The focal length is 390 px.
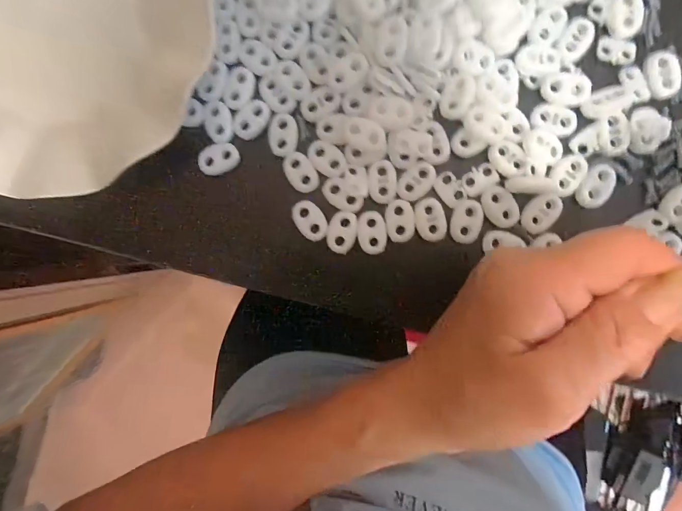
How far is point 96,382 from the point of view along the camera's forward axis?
0.932 m

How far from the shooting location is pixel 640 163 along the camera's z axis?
0.212 metres

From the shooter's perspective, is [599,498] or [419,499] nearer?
[419,499]

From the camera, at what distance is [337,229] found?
0.209m

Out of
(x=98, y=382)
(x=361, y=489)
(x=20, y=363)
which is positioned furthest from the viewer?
(x=98, y=382)

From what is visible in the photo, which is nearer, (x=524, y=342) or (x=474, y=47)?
(x=524, y=342)

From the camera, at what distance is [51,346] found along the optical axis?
0.747m

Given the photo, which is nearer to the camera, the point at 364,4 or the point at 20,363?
the point at 364,4

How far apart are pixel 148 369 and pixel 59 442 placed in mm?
253

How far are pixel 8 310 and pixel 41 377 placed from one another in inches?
8.82

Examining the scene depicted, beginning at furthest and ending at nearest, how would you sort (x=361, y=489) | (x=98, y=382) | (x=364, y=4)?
(x=98, y=382) → (x=361, y=489) → (x=364, y=4)

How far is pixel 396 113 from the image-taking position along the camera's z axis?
20.1cm

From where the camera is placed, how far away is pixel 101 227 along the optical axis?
191 millimetres

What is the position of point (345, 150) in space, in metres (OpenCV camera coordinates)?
(0.002, -0.056, 0.207)

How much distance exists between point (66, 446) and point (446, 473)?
1.050 meters

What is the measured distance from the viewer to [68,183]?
0.618ft

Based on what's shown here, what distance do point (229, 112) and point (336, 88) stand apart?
5.9 cm

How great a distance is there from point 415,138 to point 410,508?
21.6 centimetres

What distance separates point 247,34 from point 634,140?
20.8 centimetres

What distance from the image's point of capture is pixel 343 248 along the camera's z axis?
0.209m

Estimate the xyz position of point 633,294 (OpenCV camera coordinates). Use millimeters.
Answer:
(102, 13, 145)

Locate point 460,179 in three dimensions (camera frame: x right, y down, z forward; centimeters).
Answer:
(6.3, -4.1, 21.2)

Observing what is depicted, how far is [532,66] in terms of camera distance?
0.206 meters
